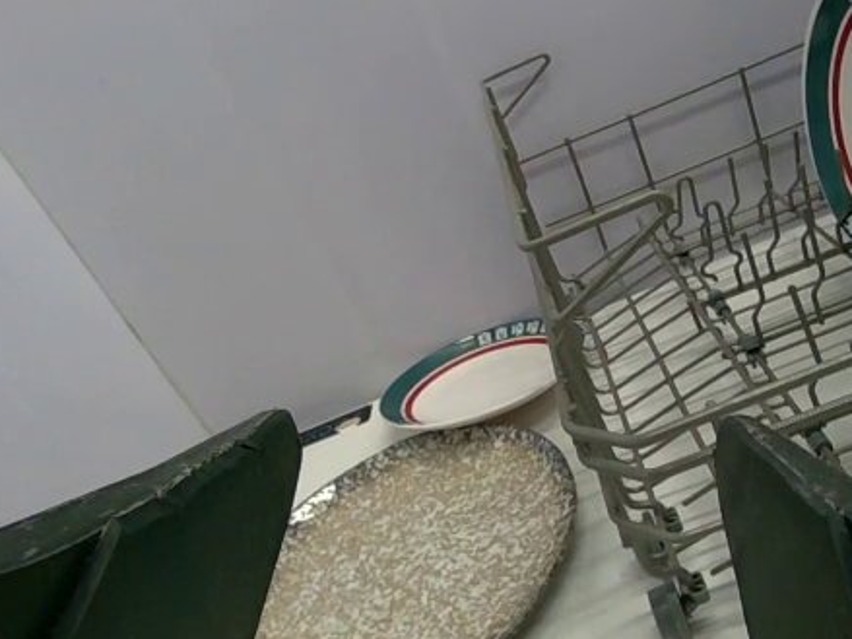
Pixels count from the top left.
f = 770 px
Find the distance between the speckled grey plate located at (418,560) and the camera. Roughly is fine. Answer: 0.54 metres
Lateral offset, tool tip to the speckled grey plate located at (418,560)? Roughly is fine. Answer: Left by 0.08 metres
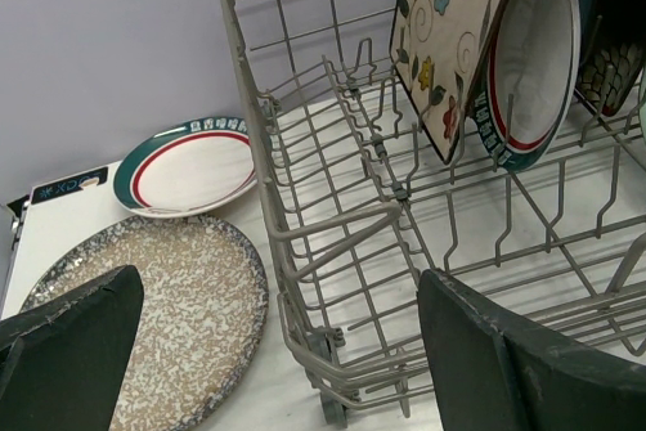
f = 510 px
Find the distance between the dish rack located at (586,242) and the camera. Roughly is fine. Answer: 0.45 metres
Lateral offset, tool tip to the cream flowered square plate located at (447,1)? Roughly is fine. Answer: Right by 0.14 metres
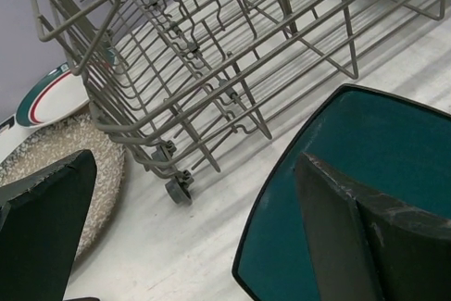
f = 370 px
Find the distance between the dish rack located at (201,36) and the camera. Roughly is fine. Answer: 0.56 metres
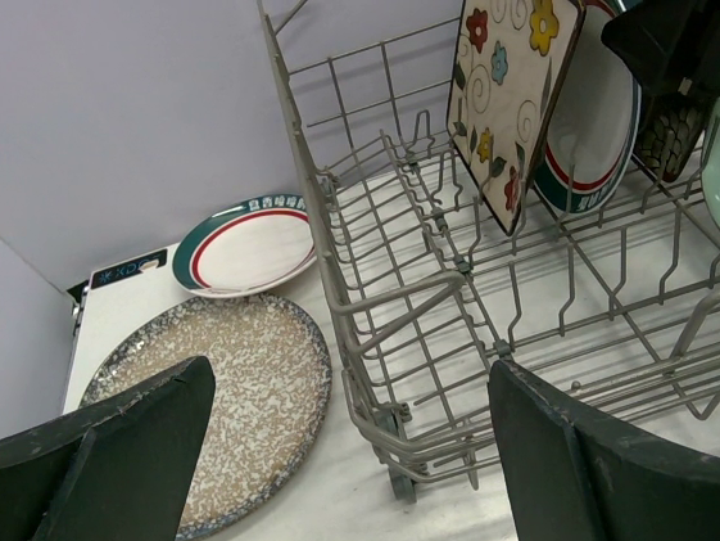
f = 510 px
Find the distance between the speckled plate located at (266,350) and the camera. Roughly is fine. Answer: 0.53 metres
